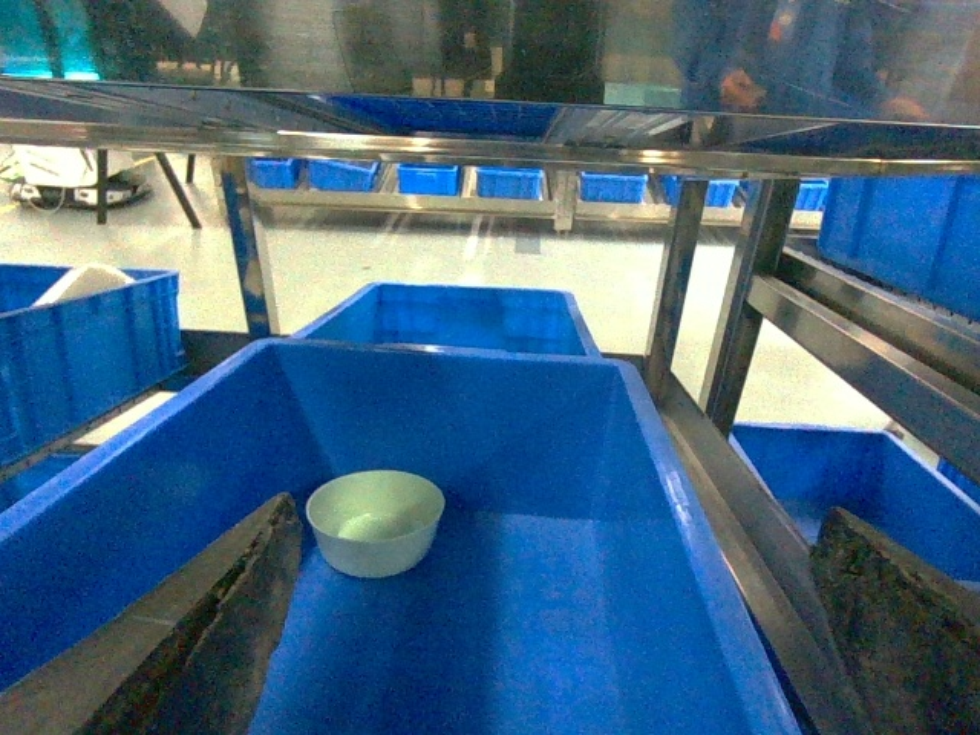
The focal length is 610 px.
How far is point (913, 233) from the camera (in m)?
0.779
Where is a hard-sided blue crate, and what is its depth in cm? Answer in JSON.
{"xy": [515, 320], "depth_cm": 100.3}
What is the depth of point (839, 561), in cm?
9.4
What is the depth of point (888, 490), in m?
1.235
